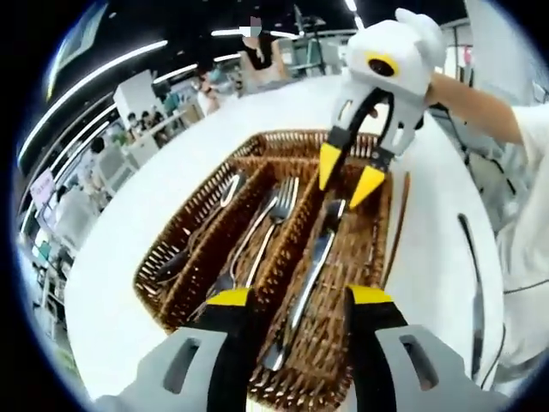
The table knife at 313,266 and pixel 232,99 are 1.49 meters apart.
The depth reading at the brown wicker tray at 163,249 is 0.20 meters.
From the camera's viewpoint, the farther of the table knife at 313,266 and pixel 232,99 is pixel 232,99.
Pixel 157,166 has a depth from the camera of 0.54 meters.
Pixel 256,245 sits 0.21 meters from the camera.
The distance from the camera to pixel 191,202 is 0.24 meters.
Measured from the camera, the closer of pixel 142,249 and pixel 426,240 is pixel 426,240.
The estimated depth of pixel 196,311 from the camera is 0.15 meters.
